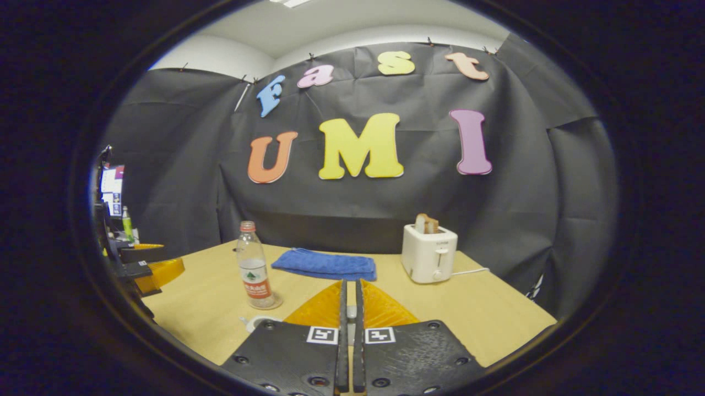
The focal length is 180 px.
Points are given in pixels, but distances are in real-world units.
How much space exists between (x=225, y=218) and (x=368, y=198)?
0.85 meters

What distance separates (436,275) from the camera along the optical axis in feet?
1.31

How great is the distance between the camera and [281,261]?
1.805 ft

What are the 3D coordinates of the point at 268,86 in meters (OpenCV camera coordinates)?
(-0.623, -0.954, 0.907)

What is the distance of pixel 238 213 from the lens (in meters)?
0.84

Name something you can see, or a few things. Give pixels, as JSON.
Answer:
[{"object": "teapot", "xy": [254, 323]}]

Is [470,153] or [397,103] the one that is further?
[397,103]

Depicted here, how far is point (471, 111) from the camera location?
1.682ft

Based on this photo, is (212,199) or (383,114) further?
(212,199)

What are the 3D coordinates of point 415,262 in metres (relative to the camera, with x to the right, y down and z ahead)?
(0.166, 0.189, 0.441)

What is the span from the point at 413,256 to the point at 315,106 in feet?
2.83

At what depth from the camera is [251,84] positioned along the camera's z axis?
3.186 ft

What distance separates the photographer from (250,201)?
80.5 centimetres

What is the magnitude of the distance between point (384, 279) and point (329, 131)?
0.70 meters

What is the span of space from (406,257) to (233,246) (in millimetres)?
790

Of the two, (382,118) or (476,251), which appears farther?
(382,118)

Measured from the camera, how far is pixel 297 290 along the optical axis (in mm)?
405

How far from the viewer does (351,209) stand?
68.7cm
